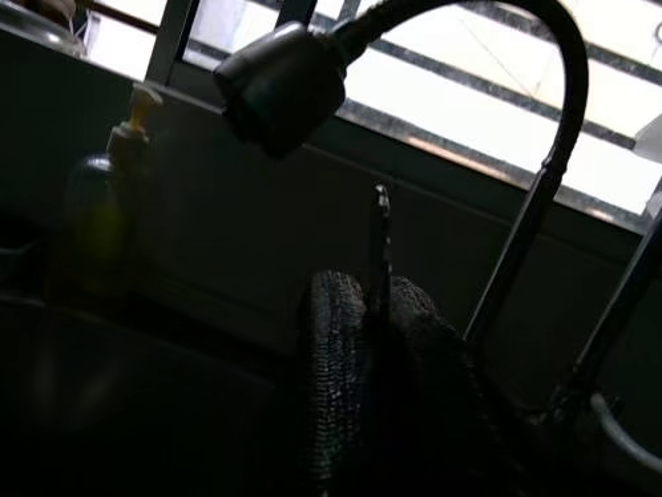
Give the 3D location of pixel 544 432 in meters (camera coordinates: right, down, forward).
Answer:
(0.148, 0.128, 0.377)

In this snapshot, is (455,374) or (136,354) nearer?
(455,374)

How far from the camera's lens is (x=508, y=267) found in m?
0.374

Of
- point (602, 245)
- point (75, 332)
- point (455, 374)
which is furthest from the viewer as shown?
point (602, 245)

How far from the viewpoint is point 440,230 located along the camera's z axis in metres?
0.471

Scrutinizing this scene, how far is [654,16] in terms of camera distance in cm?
53.4

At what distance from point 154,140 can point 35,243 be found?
129 millimetres

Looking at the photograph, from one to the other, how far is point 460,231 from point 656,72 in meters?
0.274

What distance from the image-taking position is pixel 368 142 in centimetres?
52.2

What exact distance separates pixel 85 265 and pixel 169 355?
96mm

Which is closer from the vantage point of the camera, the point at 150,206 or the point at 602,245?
the point at 150,206

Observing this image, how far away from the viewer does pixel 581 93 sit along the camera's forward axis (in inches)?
13.37

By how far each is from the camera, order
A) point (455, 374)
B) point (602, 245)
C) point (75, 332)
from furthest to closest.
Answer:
point (602, 245)
point (75, 332)
point (455, 374)

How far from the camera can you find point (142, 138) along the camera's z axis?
0.407 m

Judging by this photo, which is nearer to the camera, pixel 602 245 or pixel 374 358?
pixel 374 358

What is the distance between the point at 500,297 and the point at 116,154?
29.9 centimetres

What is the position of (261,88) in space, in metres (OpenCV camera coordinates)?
(-0.029, -0.066, 0.221)

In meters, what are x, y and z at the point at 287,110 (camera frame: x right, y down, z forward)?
(-0.018, -0.058, 0.228)

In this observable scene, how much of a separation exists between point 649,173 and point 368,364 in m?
0.583

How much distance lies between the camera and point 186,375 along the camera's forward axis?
432mm

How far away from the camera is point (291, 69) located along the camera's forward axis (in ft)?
0.741

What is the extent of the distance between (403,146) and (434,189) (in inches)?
1.99

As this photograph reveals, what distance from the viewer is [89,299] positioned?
42.6 centimetres
